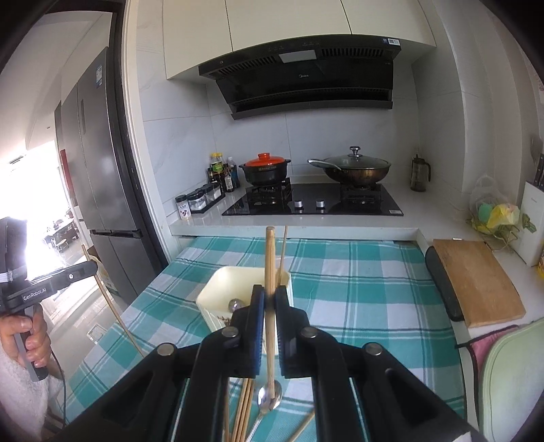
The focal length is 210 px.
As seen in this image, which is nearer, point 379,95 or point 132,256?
point 379,95

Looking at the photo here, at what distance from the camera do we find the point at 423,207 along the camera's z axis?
2.303 ft

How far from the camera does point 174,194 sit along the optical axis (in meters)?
0.933

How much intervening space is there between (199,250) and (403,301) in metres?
0.701

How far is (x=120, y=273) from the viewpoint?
1.263 meters

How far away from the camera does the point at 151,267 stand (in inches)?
40.22

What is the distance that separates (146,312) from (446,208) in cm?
117.9

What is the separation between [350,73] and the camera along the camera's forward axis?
27.57 inches

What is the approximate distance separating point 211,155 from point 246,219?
598mm

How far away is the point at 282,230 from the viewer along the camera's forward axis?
2.404 ft

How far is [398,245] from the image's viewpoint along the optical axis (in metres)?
0.602

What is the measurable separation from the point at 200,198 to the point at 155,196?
22.9cm

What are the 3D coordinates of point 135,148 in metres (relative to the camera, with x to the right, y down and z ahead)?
(-0.543, -0.355, 0.677)

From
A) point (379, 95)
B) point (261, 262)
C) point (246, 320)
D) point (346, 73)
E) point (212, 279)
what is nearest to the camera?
point (246, 320)

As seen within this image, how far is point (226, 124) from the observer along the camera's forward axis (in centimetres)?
116.5

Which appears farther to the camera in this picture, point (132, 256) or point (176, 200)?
point (132, 256)

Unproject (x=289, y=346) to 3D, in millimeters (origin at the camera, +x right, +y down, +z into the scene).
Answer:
(8, 41, 69)
